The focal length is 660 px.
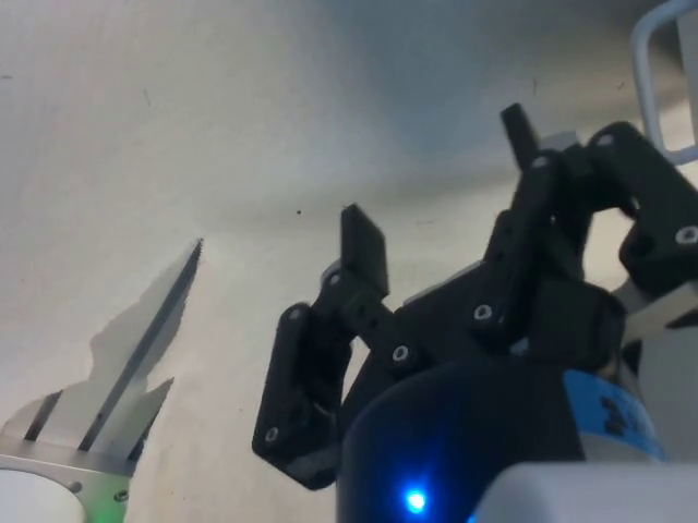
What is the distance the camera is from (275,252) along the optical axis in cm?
47.3

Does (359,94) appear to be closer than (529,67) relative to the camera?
Yes

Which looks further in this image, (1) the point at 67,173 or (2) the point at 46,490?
(2) the point at 46,490

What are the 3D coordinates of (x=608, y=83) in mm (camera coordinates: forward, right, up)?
(499, 191, 142)

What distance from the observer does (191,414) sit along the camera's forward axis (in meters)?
0.519

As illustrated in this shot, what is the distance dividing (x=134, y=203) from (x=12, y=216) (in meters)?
0.070

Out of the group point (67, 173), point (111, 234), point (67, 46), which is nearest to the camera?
point (67, 46)

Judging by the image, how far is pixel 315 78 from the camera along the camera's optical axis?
0.420 metres

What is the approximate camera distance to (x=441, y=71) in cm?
44.7

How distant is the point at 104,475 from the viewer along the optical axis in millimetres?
503

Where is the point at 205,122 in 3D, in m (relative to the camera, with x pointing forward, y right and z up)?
(0.411, -0.090, 0.093)

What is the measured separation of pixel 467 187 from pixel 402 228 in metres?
0.058

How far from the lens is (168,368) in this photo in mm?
482

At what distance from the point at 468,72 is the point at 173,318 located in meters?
0.267

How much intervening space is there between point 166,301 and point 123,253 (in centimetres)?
4.7

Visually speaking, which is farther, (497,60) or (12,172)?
(497,60)

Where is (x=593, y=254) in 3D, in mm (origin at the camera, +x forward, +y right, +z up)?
(586, 213, 17)

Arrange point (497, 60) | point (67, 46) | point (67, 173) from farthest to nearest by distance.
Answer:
point (497, 60) > point (67, 173) > point (67, 46)

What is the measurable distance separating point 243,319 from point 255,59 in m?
0.188

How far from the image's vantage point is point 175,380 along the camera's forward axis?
1.616 feet

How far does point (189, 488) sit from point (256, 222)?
0.813ft

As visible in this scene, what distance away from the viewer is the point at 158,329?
474mm

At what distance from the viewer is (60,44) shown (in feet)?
1.192
